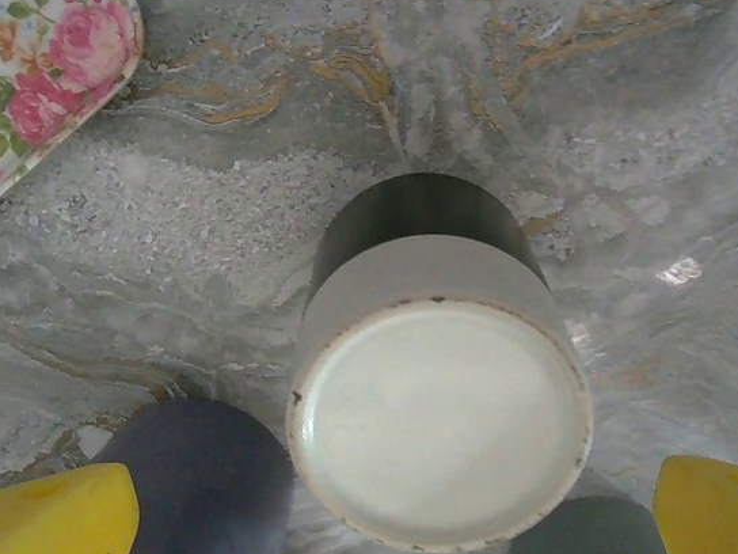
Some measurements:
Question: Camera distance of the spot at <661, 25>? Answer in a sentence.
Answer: The image puts the spot at <661, 25> at a depth of 178 millimetres.

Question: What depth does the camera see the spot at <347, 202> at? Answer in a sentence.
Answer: The camera sees the spot at <347, 202> at a depth of 202 millimetres.

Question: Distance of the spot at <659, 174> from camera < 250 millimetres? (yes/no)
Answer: yes

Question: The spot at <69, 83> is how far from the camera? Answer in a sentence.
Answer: From the viewpoint of this photo, the spot at <69, 83> is 193 millimetres away.

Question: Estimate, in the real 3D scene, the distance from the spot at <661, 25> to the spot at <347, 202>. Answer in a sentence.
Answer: Taking depth into account, the spot at <661, 25> and the spot at <347, 202> are 126 millimetres apart.

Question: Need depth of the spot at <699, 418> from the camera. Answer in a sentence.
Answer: Judging by eye, the spot at <699, 418> is 223 millimetres from the camera.

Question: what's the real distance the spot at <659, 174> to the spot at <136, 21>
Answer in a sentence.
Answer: The segment joining the spot at <659, 174> and the spot at <136, 21> has a length of 194 millimetres.

